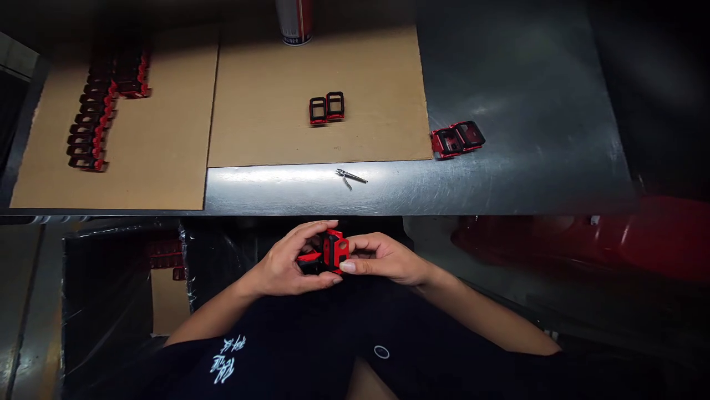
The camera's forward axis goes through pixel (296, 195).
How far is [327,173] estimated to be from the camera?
1.040 feet

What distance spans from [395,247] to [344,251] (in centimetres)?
6.2

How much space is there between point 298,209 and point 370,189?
0.136m

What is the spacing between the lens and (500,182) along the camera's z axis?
290 mm

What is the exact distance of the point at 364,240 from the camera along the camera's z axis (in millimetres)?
220

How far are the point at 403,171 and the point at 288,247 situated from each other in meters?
0.258

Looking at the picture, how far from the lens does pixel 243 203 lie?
0.331 metres

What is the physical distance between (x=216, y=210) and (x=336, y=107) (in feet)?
1.140

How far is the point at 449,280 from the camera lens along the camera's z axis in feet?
0.697

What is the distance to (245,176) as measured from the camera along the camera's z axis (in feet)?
1.107

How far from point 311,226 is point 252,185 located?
17.5 cm

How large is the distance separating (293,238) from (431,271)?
6.68 inches

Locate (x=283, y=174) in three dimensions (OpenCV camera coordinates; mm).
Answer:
(-25, -53, 326)

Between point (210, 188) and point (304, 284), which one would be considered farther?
point (210, 188)

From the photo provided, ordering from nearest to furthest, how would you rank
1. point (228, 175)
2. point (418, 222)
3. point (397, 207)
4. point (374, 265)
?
1. point (374, 265)
2. point (397, 207)
3. point (228, 175)
4. point (418, 222)

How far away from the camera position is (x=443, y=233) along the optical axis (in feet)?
3.472

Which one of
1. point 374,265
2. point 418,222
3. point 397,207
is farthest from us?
point 418,222

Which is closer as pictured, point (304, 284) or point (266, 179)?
point (304, 284)

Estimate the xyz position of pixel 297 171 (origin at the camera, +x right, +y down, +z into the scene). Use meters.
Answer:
(0.001, -0.061, 0.325)

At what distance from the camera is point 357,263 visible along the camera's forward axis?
7.78 inches

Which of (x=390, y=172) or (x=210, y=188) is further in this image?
(x=210, y=188)

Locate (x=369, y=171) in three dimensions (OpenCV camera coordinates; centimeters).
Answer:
(12.9, -5.8, 31.0)

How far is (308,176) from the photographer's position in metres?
0.320
